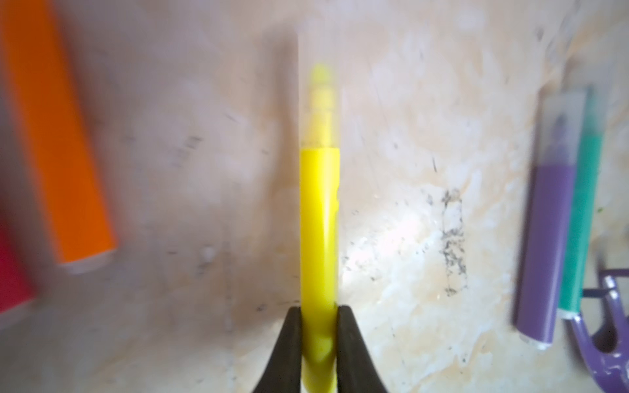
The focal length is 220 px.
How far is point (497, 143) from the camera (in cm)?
12.3
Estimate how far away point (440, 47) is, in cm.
11.2
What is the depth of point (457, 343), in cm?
12.9
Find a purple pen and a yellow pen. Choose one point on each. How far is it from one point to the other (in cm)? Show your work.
Purple pen: at (562, 107), depth ≈ 12.6 cm
Yellow pen: at (322, 341), depth ≈ 8.1 cm
Gap across the image ≈ 16.9 cm
Depth gap = 12.6 - 8.1 = 4.5 cm
Distance = sqrt(gap across the image^2 + depth gap^2) = sqrt(16.9^2 + 4.5^2) = 17.5 cm
